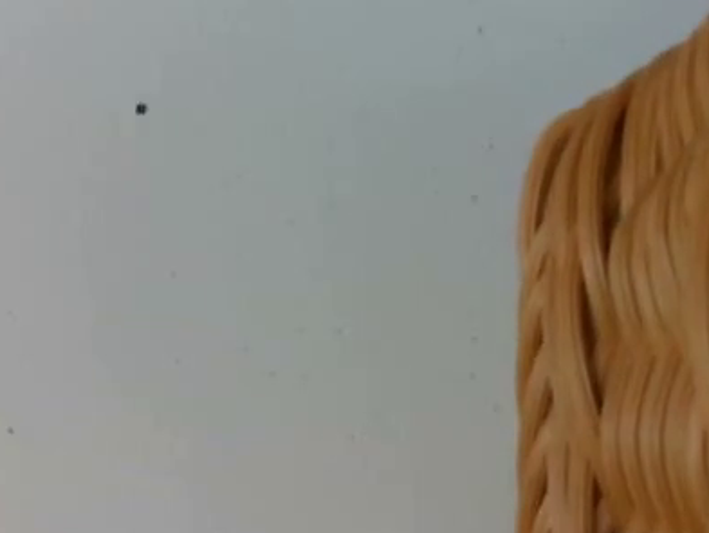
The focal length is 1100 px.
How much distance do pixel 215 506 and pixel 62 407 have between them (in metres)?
0.038

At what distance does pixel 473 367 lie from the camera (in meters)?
0.251

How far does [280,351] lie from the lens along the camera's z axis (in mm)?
236

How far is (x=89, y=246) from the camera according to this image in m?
0.226

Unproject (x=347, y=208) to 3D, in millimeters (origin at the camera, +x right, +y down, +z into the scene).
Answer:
(-2, -13, 246)

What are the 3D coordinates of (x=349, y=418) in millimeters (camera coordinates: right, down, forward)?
(-1, 33, 239)

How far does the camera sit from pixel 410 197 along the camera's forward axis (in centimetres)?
25.1

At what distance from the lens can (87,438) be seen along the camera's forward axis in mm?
220

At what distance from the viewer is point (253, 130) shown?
0.790 ft

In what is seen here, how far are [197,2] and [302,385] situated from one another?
0.085 m

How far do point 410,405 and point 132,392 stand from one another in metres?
0.062

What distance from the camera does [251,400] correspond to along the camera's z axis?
0.232 meters

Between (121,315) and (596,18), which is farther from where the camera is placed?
(596,18)

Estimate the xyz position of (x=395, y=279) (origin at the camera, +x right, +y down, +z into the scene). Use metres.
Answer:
(0.009, 0.003, 0.247)

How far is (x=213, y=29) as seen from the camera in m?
0.242

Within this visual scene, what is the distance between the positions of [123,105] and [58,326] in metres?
0.048

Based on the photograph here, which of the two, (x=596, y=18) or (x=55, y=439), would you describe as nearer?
(x=55, y=439)

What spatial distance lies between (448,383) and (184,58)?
0.300 ft

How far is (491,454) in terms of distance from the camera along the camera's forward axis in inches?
9.80

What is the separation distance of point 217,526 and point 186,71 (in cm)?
9.7
